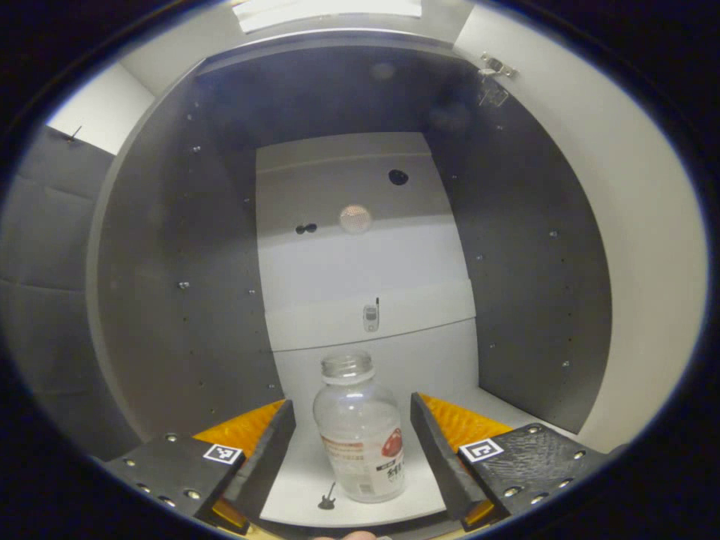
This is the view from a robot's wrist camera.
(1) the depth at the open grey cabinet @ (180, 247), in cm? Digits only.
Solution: 16.8
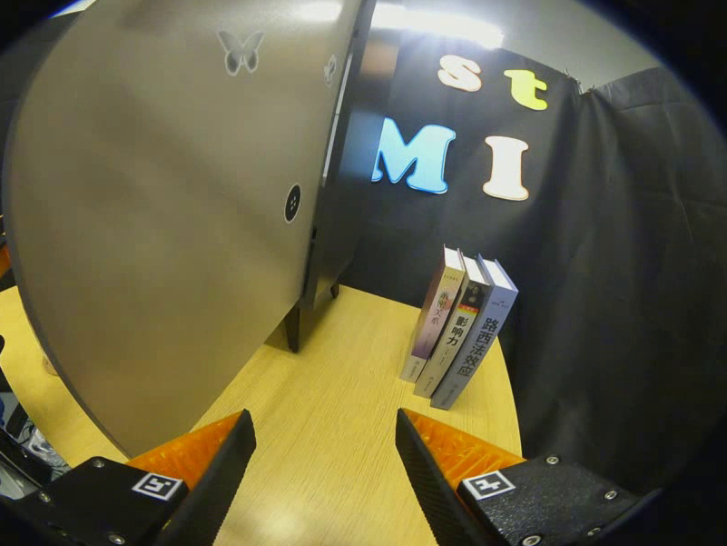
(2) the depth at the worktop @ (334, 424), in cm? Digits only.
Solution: 35.1
